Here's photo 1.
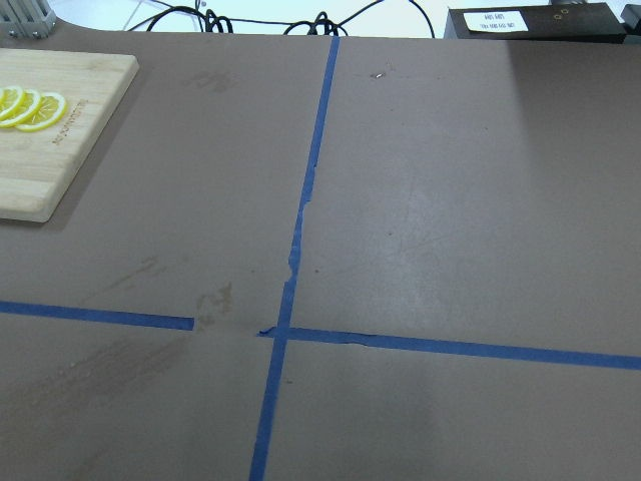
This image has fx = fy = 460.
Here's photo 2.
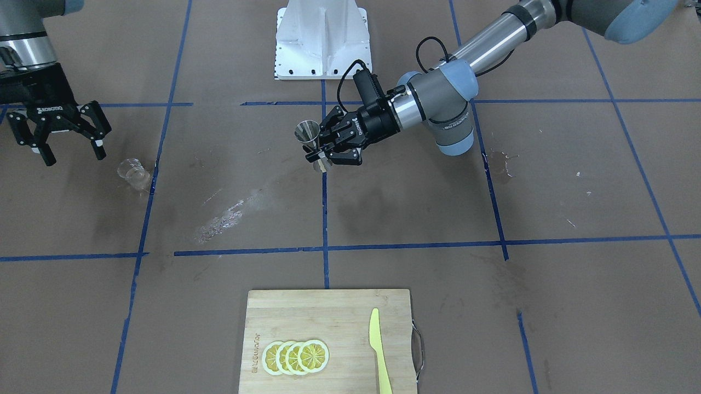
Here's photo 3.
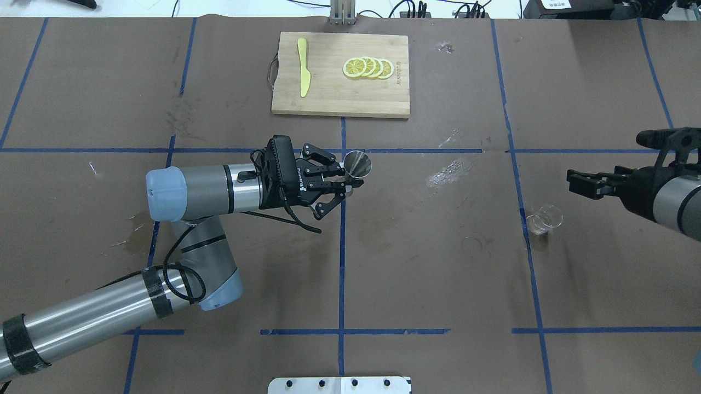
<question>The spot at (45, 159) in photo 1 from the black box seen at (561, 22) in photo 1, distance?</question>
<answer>Somewhere around 67.0 cm.</answer>
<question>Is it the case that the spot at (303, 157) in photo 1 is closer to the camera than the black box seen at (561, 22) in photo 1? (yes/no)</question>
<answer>yes</answer>
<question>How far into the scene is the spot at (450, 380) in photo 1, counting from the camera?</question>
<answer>That's 33.6 cm.</answer>
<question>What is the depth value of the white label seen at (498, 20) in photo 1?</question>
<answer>About 64.8 cm.</answer>
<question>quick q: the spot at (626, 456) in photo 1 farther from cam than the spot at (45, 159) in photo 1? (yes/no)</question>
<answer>no</answer>
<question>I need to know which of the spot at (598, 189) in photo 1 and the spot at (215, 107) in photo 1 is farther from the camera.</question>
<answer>the spot at (215, 107) in photo 1</answer>
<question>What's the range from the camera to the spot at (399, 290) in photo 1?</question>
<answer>37.9 cm.</answer>
